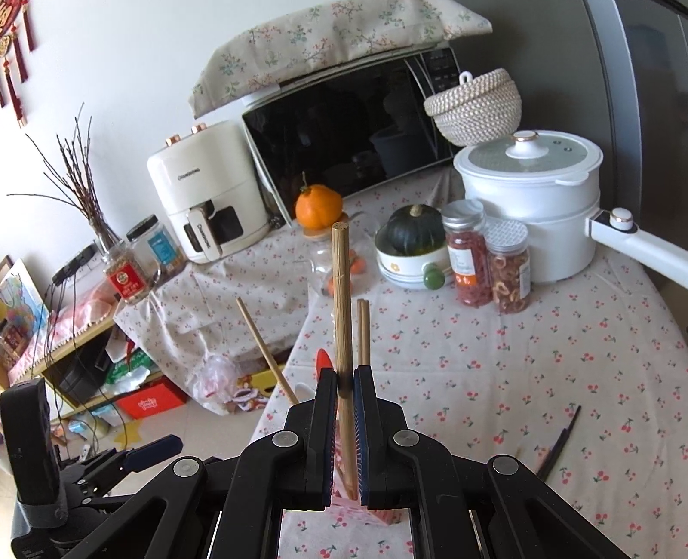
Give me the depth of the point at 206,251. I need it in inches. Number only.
24.2
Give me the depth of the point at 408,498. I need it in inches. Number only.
2.5
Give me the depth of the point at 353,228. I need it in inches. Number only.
21.7
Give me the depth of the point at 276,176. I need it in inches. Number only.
22.7
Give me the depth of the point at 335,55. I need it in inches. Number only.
18.1
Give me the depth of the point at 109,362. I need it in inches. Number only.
31.7
